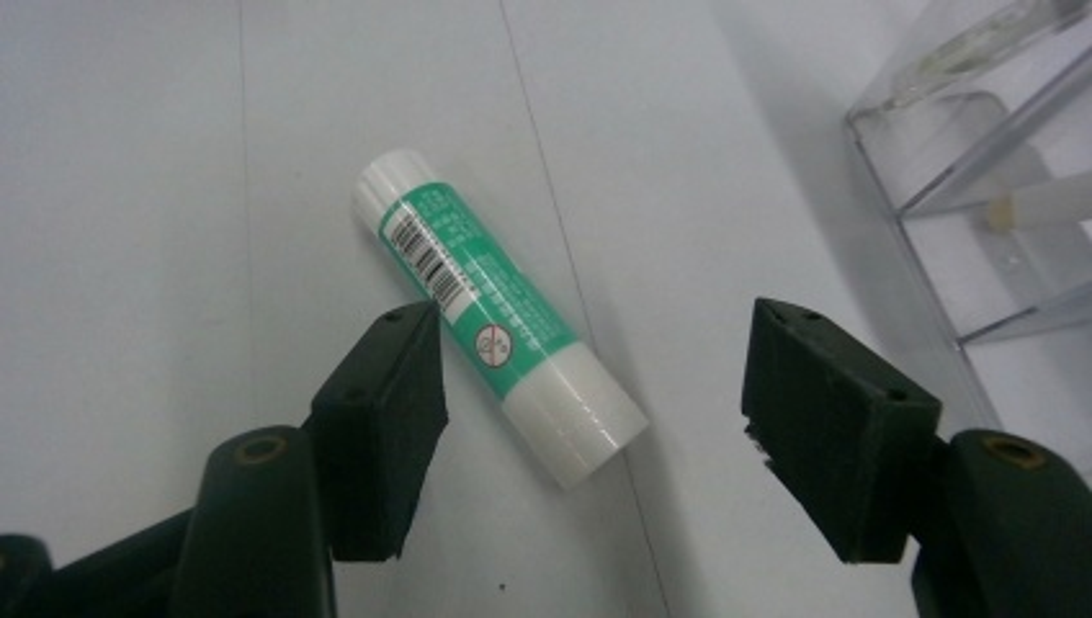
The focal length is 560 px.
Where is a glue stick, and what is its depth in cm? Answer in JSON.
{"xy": [578, 418], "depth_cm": 12.4}
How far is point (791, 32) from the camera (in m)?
0.201
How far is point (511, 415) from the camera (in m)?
0.133
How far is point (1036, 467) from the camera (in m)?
0.061
